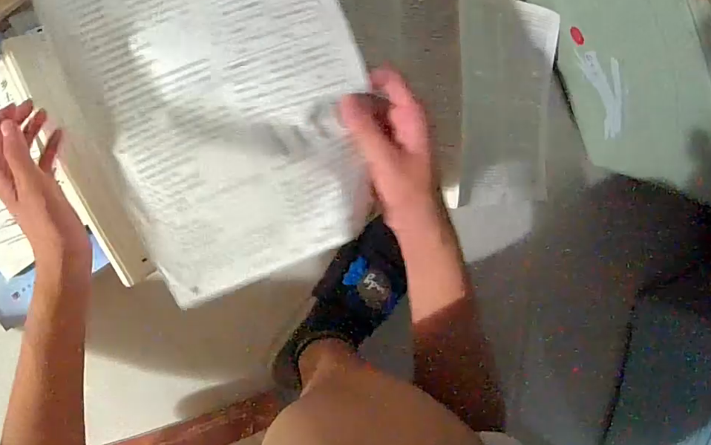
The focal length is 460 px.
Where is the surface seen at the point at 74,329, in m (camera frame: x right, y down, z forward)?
(-0.229, 0.093, 0.319)

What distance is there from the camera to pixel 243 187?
1.089 ft

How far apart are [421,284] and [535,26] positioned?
473 millimetres

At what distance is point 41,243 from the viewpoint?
0.954 ft

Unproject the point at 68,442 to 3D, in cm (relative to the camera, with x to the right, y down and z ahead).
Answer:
(-22.9, 19.2, 29.5)

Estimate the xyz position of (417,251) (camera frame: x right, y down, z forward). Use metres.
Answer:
(0.055, 0.025, 0.398)

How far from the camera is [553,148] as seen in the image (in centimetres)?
69.2

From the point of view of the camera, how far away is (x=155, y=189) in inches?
12.21

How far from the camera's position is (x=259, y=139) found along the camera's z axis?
331 millimetres

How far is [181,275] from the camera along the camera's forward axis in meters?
0.337

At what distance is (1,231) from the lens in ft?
1.267

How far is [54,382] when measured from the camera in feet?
0.963

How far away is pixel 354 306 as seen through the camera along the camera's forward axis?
1.769ft
